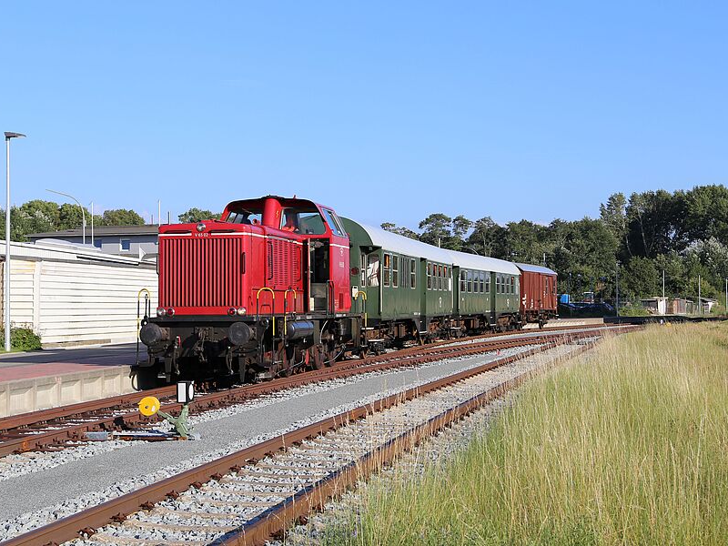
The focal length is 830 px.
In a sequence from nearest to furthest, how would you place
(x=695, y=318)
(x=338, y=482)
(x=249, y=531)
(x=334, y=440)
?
(x=249, y=531), (x=338, y=482), (x=334, y=440), (x=695, y=318)

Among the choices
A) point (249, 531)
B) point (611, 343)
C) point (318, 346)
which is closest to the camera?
point (249, 531)

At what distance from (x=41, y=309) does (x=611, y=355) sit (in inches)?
809

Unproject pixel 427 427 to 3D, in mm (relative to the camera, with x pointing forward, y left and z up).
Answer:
(9847, -750, -1830)

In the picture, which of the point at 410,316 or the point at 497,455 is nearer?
the point at 497,455

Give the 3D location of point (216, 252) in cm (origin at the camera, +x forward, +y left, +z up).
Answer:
(1556, 278, 38)

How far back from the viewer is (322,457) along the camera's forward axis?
9.11 metres

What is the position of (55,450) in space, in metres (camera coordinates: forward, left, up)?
(9.55, 3.57, -2.06)

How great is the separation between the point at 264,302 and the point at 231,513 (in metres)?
9.50

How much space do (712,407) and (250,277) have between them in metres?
8.41

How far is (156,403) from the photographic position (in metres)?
11.0

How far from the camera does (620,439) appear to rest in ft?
27.9

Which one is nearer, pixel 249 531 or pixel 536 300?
pixel 249 531

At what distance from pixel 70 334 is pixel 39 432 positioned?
21409mm

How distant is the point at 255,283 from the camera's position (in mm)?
15771

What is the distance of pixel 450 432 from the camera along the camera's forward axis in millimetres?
10703

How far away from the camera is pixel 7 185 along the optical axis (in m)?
28.7

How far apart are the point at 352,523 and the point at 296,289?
12.4 metres

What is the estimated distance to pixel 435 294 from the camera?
3002 cm

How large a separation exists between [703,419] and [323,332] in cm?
1109

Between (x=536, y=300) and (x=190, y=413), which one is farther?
(x=536, y=300)

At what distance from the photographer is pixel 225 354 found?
49.5 ft

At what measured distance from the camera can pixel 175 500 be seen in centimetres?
697
